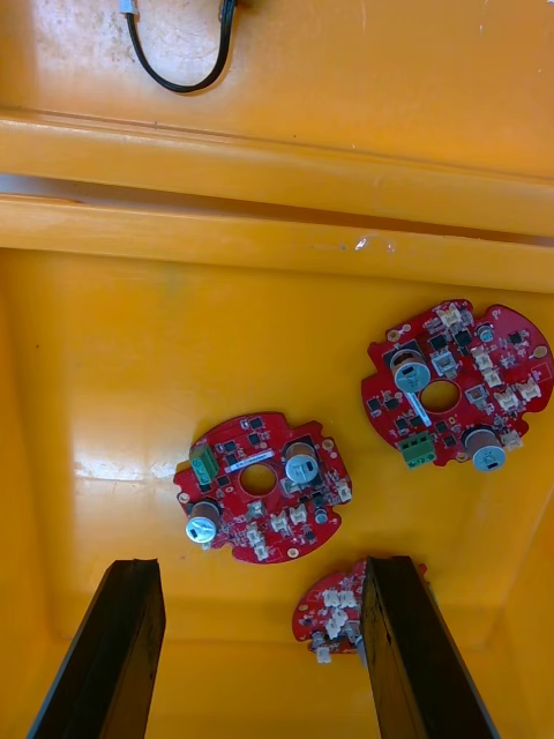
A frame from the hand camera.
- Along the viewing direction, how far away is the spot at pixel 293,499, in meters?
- 0.248 meters
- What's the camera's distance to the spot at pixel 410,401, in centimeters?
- 23.2 centimeters
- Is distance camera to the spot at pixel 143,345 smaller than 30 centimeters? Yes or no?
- Yes
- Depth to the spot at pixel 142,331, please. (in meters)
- 0.218 meters
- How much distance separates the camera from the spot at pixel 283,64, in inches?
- 7.0 inches
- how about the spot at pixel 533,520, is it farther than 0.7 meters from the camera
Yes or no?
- No
